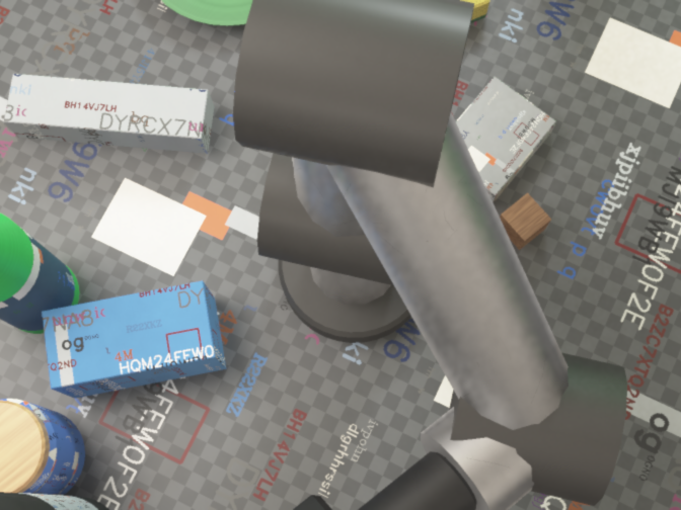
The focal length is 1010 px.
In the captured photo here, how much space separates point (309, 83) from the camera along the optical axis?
504 mm

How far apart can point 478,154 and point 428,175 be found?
14.93 inches

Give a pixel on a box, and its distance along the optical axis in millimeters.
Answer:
(503,134), 900 millimeters

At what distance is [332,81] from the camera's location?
1.649 ft

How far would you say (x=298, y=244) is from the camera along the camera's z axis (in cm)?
67.6

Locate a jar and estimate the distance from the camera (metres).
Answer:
[16, 449], 0.762 metres

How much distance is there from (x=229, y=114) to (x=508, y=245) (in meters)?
0.407

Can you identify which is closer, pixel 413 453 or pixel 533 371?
pixel 533 371

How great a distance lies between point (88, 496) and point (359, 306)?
0.281 m

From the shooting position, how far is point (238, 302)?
0.897 metres

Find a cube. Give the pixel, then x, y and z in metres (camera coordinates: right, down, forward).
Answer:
(524,221), at (0.160, -0.030, 0.876)

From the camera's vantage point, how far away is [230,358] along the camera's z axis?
0.884m

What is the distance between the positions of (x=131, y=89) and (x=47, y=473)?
1.132 feet

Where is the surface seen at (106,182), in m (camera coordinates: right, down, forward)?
(-0.215, -0.067, 0.928)

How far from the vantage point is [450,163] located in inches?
21.91

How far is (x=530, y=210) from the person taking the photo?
0.878 metres

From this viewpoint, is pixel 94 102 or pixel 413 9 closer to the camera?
pixel 413 9

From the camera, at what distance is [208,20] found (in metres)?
0.946

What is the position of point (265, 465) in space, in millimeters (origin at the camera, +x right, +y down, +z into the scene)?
(-64, 180, 860)
